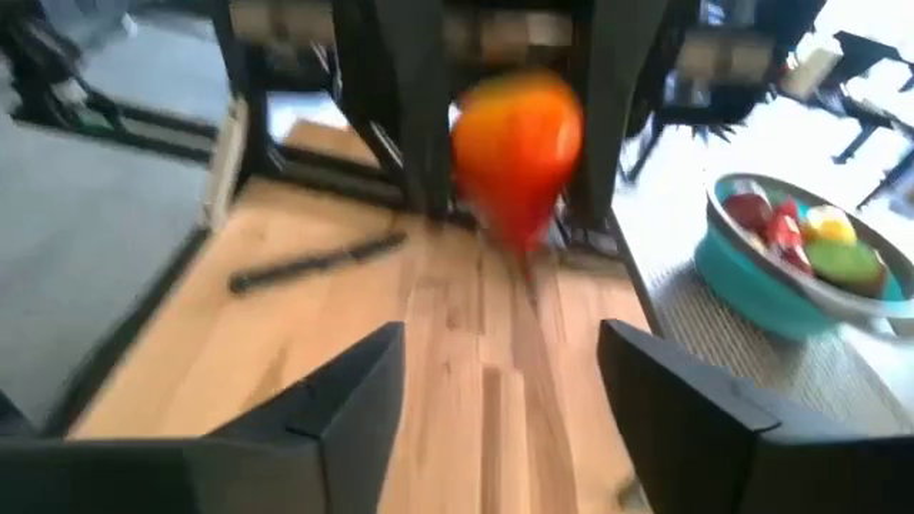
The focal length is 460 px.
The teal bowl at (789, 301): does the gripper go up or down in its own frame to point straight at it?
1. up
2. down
2. down
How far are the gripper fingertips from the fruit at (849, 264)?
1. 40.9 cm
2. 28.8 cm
1. 40.9 cm
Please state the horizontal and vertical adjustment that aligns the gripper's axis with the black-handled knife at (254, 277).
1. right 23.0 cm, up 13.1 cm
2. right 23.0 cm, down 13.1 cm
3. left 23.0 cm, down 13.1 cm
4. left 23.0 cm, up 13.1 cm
3. left 23.0 cm, down 13.1 cm
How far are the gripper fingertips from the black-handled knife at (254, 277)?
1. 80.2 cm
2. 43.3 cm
2. 43.3 cm
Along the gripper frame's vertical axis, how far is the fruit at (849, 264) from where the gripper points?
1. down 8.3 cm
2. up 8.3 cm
1. down 8.3 cm
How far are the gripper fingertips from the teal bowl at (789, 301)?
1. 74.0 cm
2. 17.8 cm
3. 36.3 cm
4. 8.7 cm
3. 36.3 cm
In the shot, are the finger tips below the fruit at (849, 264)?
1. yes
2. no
1. yes
